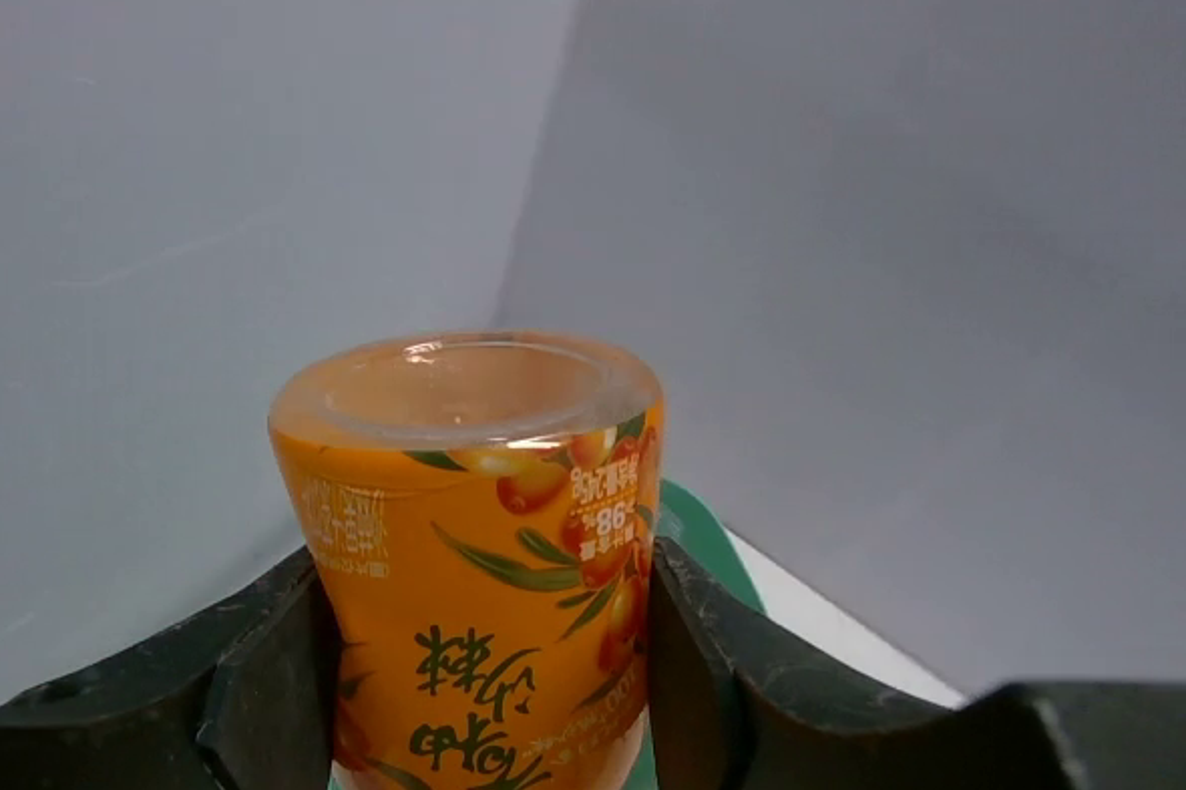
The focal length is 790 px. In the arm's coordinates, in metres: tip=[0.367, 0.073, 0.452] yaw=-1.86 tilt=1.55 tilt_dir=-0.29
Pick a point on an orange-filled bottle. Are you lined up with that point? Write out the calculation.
Orange-filled bottle: pixel (473, 471)
Spot straight below the gripper: (499, 552)
Gap right in the image ~ -0.014 m
Gap up in the image ~ -0.022 m, after correcting for the viewing angle (in raw pixels, the point is above the landing spot)
Image right, in the arm's axes = (cos(yaw), sin(yaw)) = (cos(-1.86), sin(-1.86)) = (-0.285, -0.958)
Image up, in the arm's axes = (-sin(yaw), cos(yaw)) = (0.958, -0.285)
Move = gap right * image right + gap up * image up = -0.014 * (-0.285, -0.958) + (-0.022) * (0.958, -0.285) = (-0.017, 0.020) m
Goal = tip + move = (0.367, 0.073) + (-0.017, 0.020) = (0.350, 0.093) m
Length of the move = sqrt((-0.017)**2 + 0.020**2) = 0.026 m
Lined up (within 0.02 m)? 0.026 >= 0.02, so no
